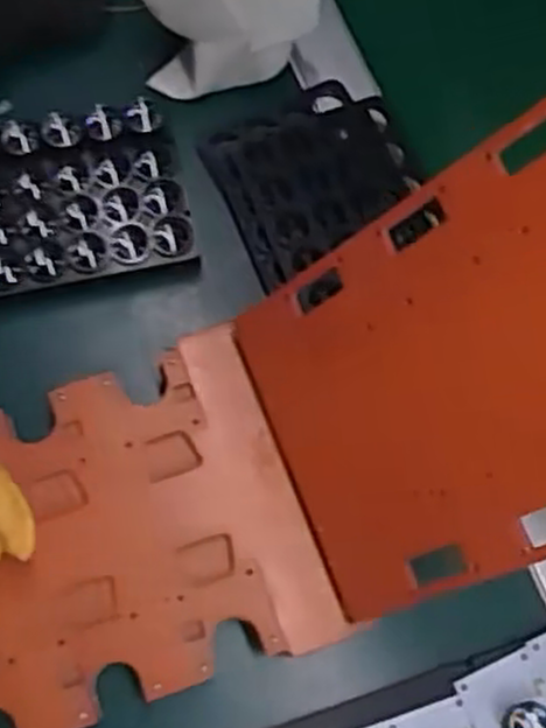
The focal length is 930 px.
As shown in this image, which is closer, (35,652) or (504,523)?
(504,523)

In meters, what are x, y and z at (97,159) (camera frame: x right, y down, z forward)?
(-0.099, -0.116, 0.516)

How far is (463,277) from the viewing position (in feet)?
1.29

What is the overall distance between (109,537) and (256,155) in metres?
0.24

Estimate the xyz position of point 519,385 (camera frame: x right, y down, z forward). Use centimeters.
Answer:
(9.9, 0.8, 38.0)

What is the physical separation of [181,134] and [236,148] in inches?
1.38

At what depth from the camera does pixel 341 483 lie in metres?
0.44

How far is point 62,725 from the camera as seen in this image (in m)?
0.42

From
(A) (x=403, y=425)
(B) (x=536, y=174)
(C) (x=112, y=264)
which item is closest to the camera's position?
(B) (x=536, y=174)

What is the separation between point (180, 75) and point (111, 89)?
0.160 feet

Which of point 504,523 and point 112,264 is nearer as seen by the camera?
point 504,523

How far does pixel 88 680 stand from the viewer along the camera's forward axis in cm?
43.1

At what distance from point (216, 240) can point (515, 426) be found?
229mm

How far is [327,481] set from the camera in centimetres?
44.1

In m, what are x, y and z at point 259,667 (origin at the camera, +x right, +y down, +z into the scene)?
(-0.007, 0.160, 0.490)

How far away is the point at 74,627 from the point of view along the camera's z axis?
437 millimetres

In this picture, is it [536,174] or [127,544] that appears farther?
[127,544]

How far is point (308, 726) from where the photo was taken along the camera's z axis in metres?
0.47

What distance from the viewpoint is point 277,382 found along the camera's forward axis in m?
0.45

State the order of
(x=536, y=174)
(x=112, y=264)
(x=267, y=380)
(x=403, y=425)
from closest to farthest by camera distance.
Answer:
(x=536, y=174) < (x=403, y=425) < (x=267, y=380) < (x=112, y=264)

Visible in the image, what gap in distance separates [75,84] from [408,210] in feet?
0.81

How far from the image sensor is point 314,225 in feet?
1.78

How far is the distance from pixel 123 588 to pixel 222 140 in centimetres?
27.0
